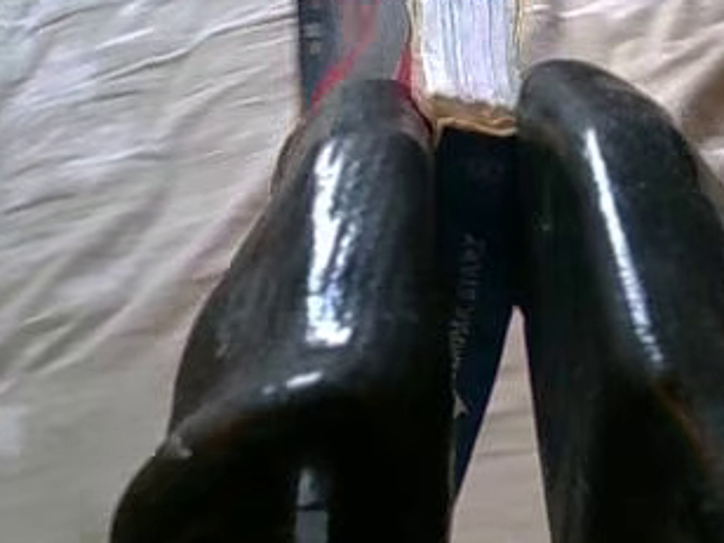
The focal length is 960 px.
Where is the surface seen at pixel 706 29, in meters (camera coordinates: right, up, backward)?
(0.211, 0.149, -0.557)

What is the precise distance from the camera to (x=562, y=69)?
85mm

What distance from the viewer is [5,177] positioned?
26.74 inches

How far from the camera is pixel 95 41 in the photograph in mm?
754

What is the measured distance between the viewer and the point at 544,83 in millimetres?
84

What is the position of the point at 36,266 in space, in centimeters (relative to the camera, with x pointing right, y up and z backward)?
(-20.6, 0.3, -61.4)

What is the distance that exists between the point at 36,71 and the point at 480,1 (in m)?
0.71

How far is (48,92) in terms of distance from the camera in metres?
0.73

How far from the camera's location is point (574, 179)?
0.07 metres

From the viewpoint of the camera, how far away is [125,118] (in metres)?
0.68

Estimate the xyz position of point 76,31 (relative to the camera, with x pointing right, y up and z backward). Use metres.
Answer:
(-0.228, 0.192, -0.769)

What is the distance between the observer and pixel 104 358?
1.800ft

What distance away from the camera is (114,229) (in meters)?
0.61
